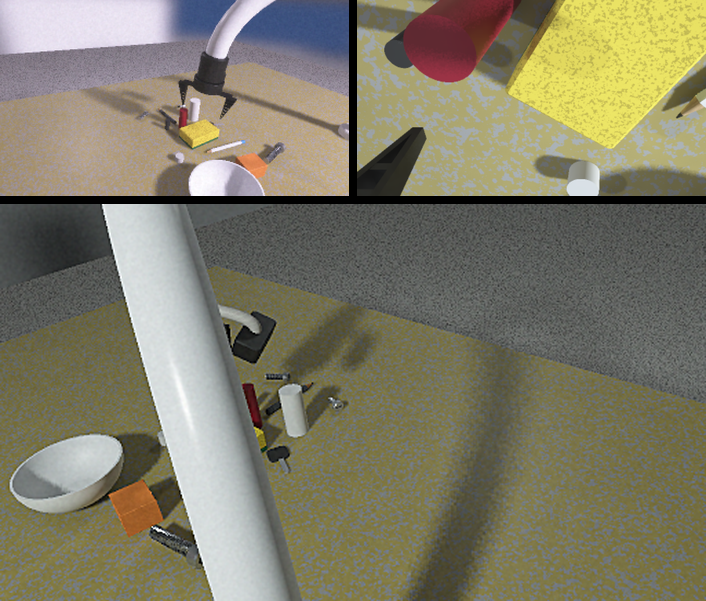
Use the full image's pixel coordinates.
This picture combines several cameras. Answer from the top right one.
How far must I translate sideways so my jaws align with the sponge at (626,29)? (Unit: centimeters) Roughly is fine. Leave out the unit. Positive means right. +1
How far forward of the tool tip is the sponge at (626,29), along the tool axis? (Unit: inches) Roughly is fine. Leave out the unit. 2
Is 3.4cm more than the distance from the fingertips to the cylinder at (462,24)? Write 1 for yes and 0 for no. 0
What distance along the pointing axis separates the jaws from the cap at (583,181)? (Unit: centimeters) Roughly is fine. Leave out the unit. 7
